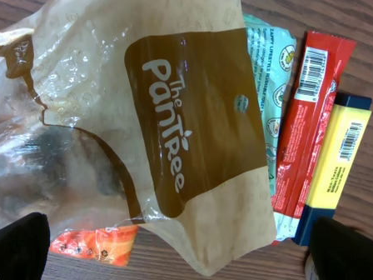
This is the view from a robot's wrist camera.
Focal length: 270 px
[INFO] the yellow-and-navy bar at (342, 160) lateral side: right
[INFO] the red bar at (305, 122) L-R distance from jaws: 8cm right
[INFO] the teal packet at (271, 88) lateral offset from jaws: 5cm right
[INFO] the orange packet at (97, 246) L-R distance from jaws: 5cm left
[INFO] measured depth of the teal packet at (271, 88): 14cm
